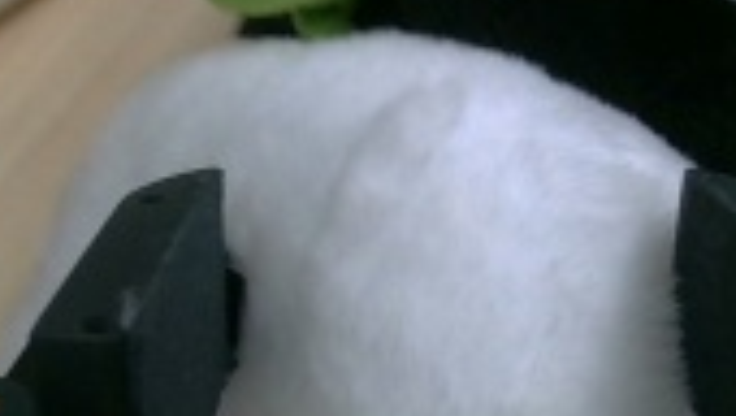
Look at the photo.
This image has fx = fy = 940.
**Question:** The plush panda located at (x=469, y=374) and point (x=616, y=54): distance, in meters?
**Answer:** 0.064

**Question:** From the camera, how far is the plush panda located at (x=469, y=374), in meters?
**Answer:** 0.096

**Question:** Distance from point (x=720, y=132) to point (x=6, y=28), in meters?
**Answer:** 0.203

**Question:** is point (x=456, y=210) behind point (x=677, y=71) depth-wise
**Answer:** No

**Question:** How far apart are point (x=478, y=145) and point (x=456, y=210) in real space, point to point, in meters?
**Answer:** 0.008

**Question:** Estimate the distance from the camera to point (x=15, y=240). Answer in meters.
**Answer:** 0.232

